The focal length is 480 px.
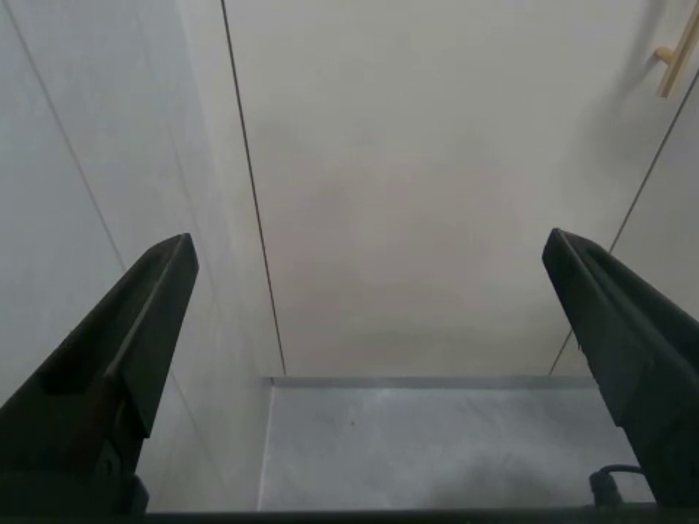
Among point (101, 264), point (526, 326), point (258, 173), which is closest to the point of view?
point (101, 264)

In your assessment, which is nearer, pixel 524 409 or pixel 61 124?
pixel 61 124

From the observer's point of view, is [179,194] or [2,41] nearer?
[2,41]

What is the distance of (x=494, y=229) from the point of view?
572mm

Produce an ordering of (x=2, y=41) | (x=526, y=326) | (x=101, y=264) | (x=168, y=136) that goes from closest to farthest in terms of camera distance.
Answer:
(x=2, y=41)
(x=101, y=264)
(x=168, y=136)
(x=526, y=326)

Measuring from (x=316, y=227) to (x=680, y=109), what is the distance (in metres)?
0.395

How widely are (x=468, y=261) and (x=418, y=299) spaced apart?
8.8cm

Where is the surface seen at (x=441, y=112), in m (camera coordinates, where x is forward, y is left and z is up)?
(0.471, -0.091, 0.147)

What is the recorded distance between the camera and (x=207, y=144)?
18.37 inches

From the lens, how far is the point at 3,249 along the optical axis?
0.178 metres

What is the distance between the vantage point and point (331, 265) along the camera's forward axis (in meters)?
0.600

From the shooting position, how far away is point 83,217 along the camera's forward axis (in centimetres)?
23.3

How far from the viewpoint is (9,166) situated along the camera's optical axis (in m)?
0.182

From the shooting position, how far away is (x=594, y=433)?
2.467 ft

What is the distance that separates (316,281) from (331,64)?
0.278 metres

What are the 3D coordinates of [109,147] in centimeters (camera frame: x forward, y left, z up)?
(26.1, 13.3, 6.4)

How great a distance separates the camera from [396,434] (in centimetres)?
73.0

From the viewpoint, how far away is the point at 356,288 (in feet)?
2.074

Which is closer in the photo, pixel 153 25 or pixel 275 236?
pixel 153 25

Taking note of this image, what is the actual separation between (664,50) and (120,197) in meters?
0.477

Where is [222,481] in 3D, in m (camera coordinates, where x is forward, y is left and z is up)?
(0.482, 0.131, -0.226)

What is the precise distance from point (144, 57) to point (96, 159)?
0.108 meters
